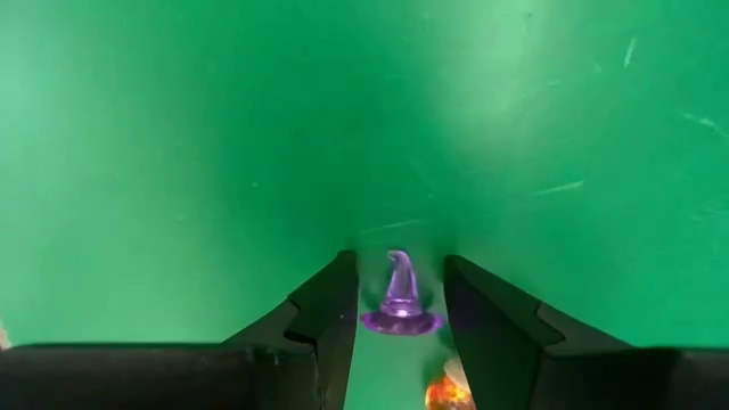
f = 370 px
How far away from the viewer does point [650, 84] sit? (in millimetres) Estimated at 89 mm.
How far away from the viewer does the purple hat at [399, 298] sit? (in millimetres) Estimated at 104 mm.
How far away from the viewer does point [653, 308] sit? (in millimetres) Estimated at 106 mm.
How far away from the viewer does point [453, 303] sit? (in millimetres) Estimated at 95 mm.
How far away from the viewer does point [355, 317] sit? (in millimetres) Estimated at 99 mm.
